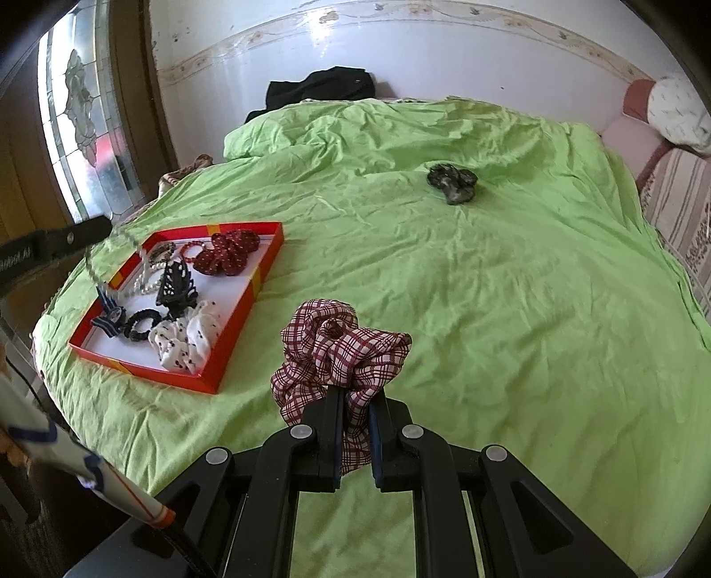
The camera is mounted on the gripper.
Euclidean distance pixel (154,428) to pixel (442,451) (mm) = 235
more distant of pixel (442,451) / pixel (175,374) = pixel (175,374)
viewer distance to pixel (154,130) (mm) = 801
